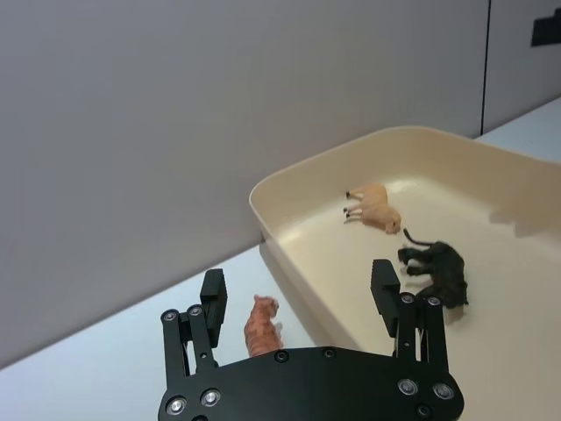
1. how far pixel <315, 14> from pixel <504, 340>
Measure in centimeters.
Around 33.9 cm, point to point.
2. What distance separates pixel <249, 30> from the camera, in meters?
Somewhere near 0.322 m.
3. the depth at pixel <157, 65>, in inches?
Pixel <157, 65> sits about 11.7 in away.
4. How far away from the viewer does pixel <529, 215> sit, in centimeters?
The camera is 33.5 cm from pixel <529, 215>.
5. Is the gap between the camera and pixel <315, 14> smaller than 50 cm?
yep
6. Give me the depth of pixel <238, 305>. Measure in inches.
It's about 14.4 in away.
